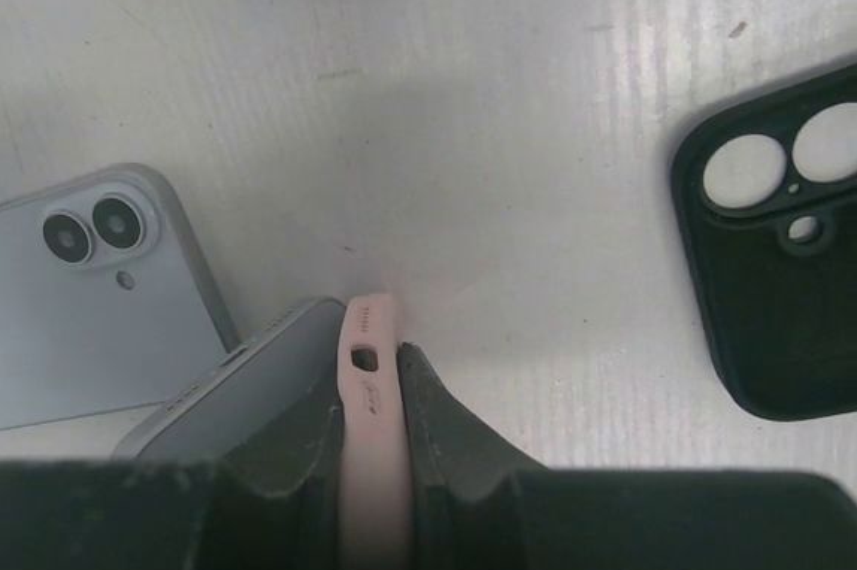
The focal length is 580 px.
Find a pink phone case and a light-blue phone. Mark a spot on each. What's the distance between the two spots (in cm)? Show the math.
Pink phone case: pixel (369, 433), depth ≈ 9.3 cm
Light-blue phone: pixel (38, 318), depth ≈ 17.6 cm
Offset in the image plane ≈ 10.4 cm
Depth offset = 17.6 - 9.3 = 8.3 cm
Total distance = √(offset in the image plane² + depth offset²) = √(10.4² + 8.3²) = 13.3 cm
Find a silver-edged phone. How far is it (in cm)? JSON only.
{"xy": [241, 379], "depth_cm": 12.3}
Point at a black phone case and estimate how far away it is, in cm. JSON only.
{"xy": [777, 267], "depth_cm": 12.9}
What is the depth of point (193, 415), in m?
0.11
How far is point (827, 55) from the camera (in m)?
0.11
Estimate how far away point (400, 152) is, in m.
0.14
